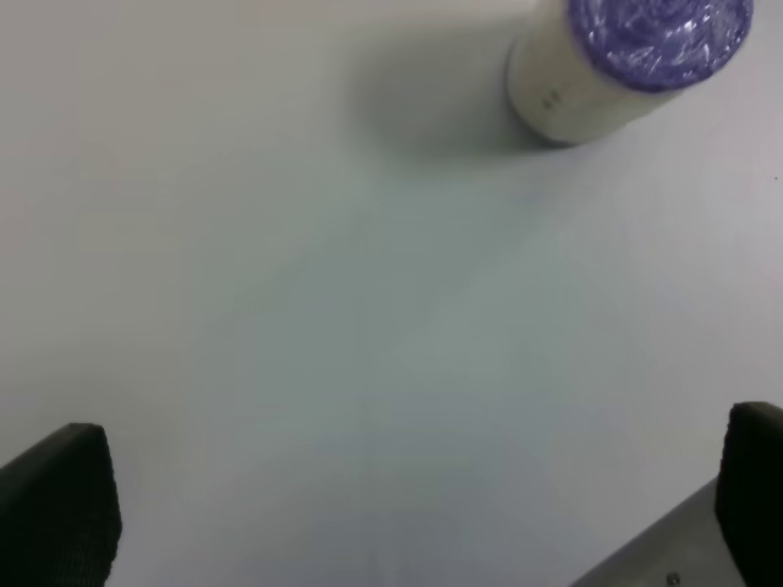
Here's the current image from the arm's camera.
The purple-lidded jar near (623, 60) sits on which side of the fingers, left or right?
Right.

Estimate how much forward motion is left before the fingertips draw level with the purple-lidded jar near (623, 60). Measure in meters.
Something like 0.159 meters.

